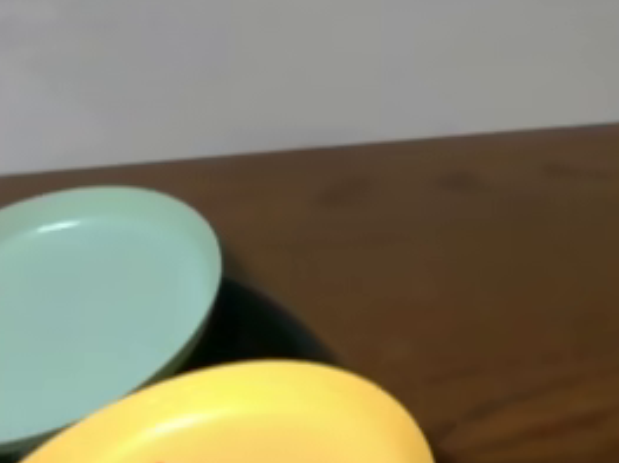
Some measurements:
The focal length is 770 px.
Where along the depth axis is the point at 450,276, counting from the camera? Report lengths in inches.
17.5 in

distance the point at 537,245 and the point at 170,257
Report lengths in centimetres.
22.0 cm

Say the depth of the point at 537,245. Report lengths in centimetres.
46.4 cm

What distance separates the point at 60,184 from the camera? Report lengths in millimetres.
612 mm

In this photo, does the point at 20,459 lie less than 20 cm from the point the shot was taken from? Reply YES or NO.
NO

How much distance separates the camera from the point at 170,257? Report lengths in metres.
0.430 m

